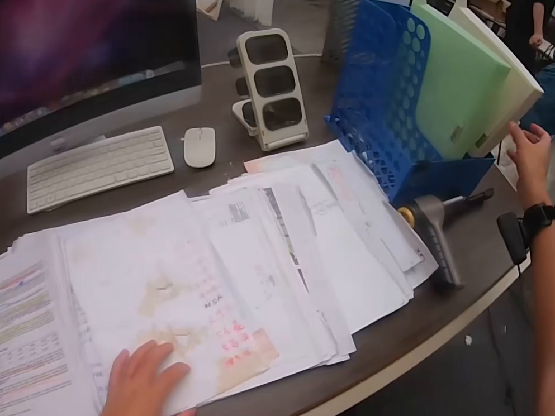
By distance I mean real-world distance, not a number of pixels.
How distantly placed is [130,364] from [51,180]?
0.400 metres

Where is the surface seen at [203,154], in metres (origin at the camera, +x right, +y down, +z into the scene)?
(-0.132, -0.099, 0.609)

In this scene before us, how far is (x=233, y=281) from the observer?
1.522ft

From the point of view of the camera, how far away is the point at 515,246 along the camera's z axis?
1.330 feet

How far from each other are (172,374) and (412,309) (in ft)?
1.207

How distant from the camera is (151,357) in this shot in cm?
36.2

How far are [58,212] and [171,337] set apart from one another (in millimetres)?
310

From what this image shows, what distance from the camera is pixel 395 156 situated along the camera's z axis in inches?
23.36

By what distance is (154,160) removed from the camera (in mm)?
596

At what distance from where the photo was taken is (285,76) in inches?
25.08

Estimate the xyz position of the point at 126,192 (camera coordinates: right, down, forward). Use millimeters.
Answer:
(-257, -32, 551)

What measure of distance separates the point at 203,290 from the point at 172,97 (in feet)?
1.154

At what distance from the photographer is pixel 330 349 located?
0.423 meters

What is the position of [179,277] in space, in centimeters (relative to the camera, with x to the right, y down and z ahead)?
(-13.4, 9.5, 45.3)

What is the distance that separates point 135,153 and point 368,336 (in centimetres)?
50.8

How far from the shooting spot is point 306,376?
401mm

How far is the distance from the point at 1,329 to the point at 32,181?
1.013ft

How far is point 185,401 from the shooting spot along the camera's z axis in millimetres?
349
